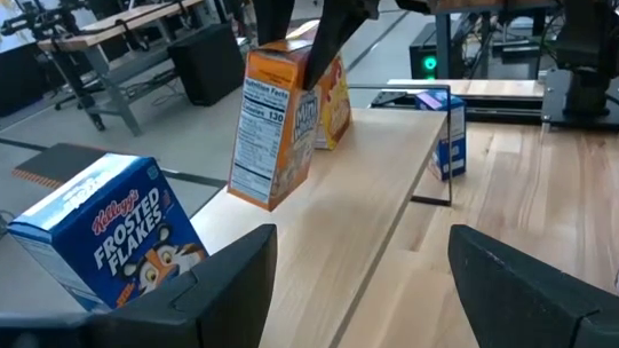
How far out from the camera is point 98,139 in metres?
3.377

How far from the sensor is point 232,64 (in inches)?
138.96

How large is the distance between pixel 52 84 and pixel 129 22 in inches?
69.91

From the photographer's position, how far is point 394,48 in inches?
141.96

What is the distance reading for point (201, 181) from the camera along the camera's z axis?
240.9 centimetres

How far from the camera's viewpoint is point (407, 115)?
44.8 cm

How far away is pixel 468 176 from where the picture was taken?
0.555m

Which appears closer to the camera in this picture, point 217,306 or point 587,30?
point 217,306

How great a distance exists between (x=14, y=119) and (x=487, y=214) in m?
5.118

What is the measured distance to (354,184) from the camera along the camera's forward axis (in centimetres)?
36.1

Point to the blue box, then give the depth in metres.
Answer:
[109, 244], 0.212 metres

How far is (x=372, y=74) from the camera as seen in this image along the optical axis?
320.2cm

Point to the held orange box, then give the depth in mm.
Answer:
(272, 131), 277 mm

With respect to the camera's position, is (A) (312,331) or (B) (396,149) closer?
(A) (312,331)

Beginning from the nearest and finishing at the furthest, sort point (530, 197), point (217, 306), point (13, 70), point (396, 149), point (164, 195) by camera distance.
point (217, 306), point (164, 195), point (396, 149), point (530, 197), point (13, 70)

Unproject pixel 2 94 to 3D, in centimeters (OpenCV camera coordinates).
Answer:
(-310.1, -80.6, 395.3)

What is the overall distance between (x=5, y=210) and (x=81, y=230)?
321.2 cm

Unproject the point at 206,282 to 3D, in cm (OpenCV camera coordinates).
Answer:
(-1.9, 2.0, 7.0)

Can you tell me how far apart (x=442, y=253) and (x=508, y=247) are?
0.391 meters
